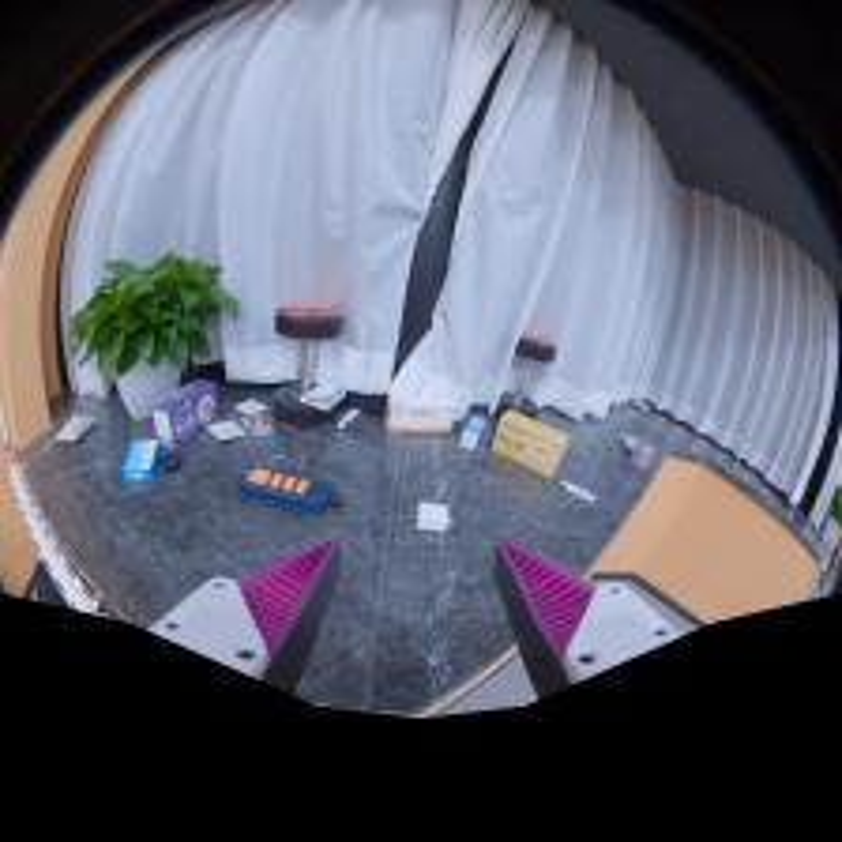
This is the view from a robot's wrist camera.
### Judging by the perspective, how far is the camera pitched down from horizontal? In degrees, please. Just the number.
26

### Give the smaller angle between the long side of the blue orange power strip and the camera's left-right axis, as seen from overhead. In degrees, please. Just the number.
1

